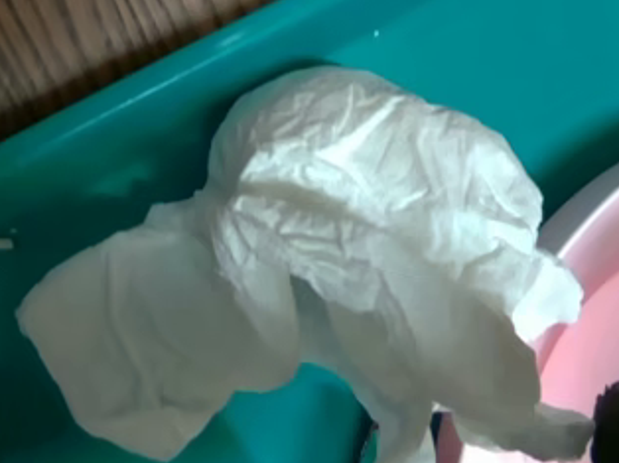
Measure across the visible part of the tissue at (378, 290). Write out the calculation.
True size ≈ 8.5 cm
Edge pixels: (85, 428), (541, 215)
Size in the image = sqrt((541 - 85)^2 + (428 - 215)^2) = 503 px
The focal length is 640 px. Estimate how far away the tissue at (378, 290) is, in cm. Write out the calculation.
Depth = focal length * true size / size in the image = 640 * 8.5 / 503 = 10.8 cm
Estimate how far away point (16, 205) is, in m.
0.120
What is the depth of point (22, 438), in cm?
13.2
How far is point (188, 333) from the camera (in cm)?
10.8
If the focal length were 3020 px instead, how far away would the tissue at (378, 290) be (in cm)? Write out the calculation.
Depth = focal length * true size / size in the image = 3020 * 8.5 / 503 = 51.0 cm
